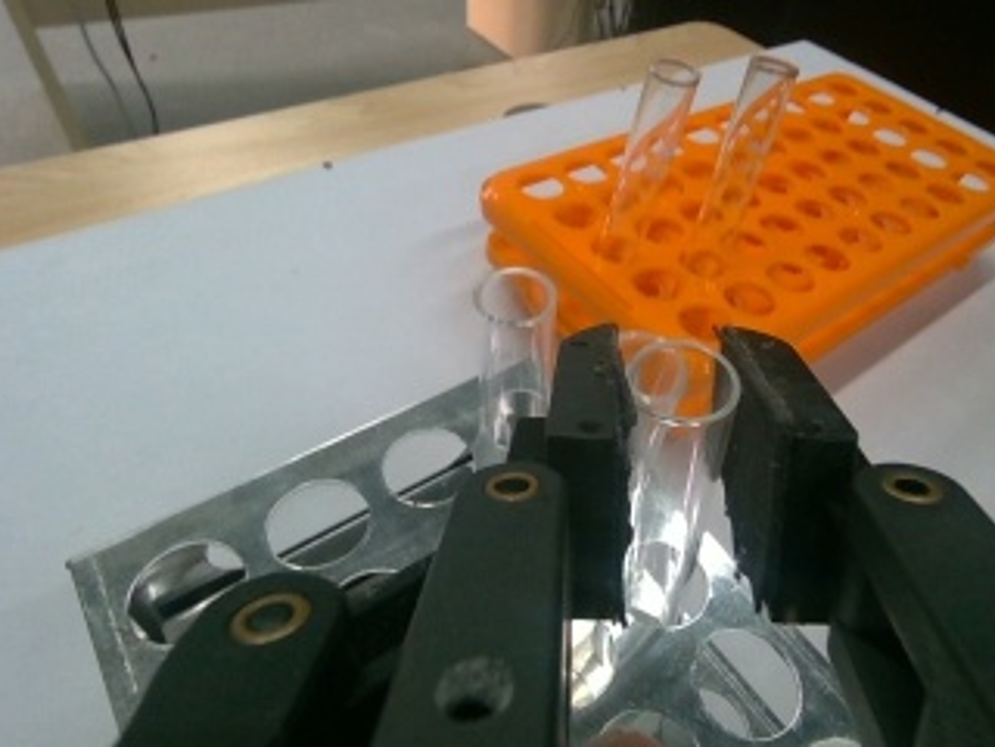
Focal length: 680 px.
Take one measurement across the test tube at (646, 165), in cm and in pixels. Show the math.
Real span ≈ 6.8 cm
Endpoints: (618, 259), (678, 59)
Span in pixels = √((678 − 618)² + (259 − 59)²) = 209 px
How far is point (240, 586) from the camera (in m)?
0.064
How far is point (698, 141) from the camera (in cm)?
31.1
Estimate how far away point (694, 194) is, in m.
0.270
